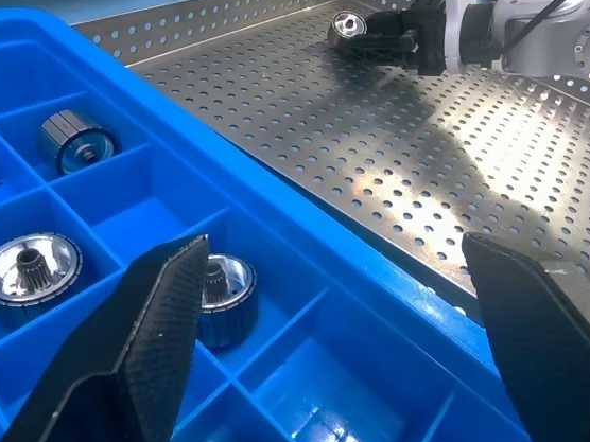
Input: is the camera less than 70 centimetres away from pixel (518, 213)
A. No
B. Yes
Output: B
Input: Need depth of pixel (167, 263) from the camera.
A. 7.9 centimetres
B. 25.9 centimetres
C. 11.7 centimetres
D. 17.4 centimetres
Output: A
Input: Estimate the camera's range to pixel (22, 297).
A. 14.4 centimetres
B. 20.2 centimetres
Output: A
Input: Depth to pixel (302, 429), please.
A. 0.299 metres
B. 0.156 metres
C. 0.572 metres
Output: B
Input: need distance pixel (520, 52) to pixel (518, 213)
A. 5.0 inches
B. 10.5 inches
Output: A
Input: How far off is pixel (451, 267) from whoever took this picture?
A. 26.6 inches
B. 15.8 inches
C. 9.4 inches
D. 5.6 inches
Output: C
